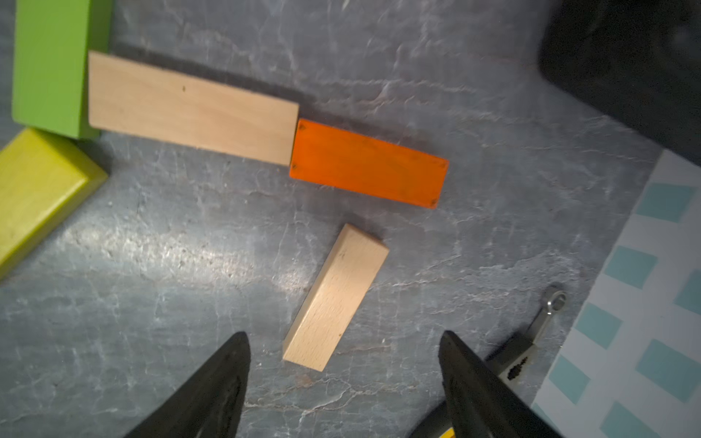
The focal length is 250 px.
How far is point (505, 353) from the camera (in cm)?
19.9
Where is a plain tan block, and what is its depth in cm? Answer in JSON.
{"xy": [356, 257], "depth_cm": 14.9}
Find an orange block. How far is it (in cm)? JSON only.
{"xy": [339, 158], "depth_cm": 13.4}
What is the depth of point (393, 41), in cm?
13.8
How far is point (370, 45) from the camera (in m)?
0.137
